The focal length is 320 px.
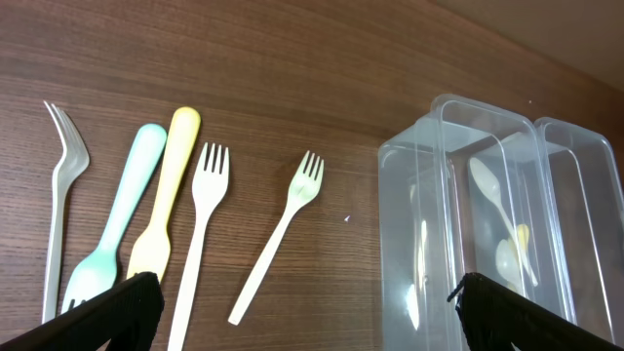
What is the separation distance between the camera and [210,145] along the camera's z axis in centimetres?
27.5

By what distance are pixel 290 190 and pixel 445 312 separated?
0.155 m

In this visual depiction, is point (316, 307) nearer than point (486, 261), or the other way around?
point (316, 307)

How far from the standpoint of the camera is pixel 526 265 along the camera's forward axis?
0.307 meters

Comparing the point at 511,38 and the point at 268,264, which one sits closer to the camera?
the point at 268,264

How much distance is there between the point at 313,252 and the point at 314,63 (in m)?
0.197

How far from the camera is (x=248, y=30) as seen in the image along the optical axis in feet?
1.043

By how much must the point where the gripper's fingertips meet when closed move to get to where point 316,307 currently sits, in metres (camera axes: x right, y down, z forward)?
(0.004, 0.082, 0.185)

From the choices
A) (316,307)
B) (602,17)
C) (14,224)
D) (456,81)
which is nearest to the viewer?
(14,224)

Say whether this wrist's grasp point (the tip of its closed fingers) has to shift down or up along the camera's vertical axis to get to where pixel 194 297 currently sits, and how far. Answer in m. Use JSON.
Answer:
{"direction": "down", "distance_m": 0.060}

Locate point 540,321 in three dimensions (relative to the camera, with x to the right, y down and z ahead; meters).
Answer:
(0.047, 0.030, 0.064)

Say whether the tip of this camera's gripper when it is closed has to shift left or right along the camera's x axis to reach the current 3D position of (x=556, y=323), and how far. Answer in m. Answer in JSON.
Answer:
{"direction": "right", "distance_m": 0.050}

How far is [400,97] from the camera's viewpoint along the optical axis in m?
0.381

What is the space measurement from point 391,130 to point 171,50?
24.0cm

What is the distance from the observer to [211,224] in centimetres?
26.0

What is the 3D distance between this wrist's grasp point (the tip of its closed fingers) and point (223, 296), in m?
0.182

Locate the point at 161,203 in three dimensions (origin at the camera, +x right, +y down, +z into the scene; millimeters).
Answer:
(-116, 21, 242)

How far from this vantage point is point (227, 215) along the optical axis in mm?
267

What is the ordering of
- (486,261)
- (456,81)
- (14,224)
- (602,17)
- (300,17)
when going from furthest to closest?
1. (602,17)
2. (456,81)
3. (486,261)
4. (300,17)
5. (14,224)

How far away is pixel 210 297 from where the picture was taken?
0.247 m

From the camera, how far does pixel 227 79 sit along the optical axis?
11.68 inches

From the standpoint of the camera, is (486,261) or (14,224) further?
(486,261)

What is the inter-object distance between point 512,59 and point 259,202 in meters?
0.476

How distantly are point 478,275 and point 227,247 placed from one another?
0.692 ft

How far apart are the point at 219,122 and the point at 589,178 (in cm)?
41.8

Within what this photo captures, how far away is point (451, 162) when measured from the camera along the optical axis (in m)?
0.385

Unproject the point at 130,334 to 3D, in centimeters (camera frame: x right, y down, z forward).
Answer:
(-4.7, 4.1, 8.1)
